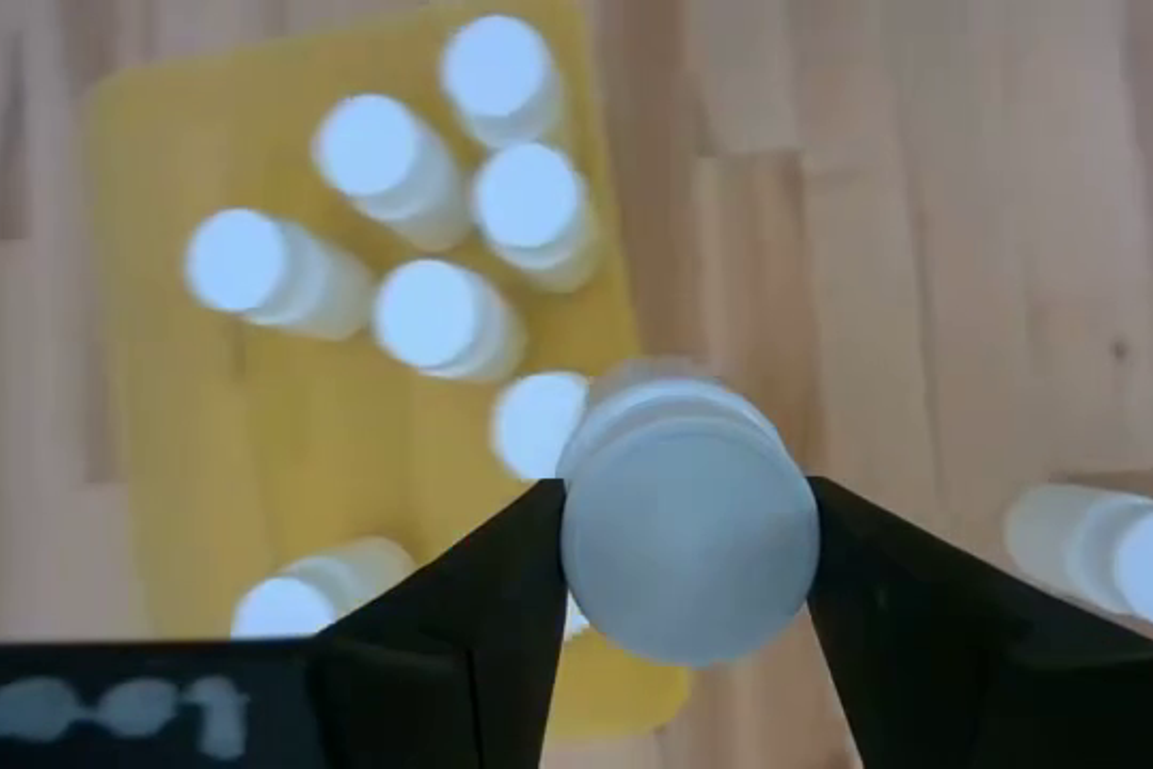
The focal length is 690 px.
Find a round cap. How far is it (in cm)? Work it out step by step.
Position in the image: (235, 248)
Endpoints: (186, 260), (291, 260)
Size in pixels = 291 - 186 = 105 px
Actual size ≈ 3.7 cm
Distance = focal length × actual size / size in pixels = 690 × 3.7 / 105 = 24.3 cm
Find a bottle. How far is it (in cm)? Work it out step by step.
Position in the image: (270, 276)
Endpoints: (262, 326), (296, 224)
Size in pixels = √((296 - 262)² + (326 - 224)²) = 108 px
Actual size ≈ 3.8 cm
Distance = focal length × actual size / size in pixels = 690 × 3.8 / 108 = 24.3 cm
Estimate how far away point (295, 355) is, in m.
0.305
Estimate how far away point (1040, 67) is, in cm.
28.8
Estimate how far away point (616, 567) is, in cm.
9.3
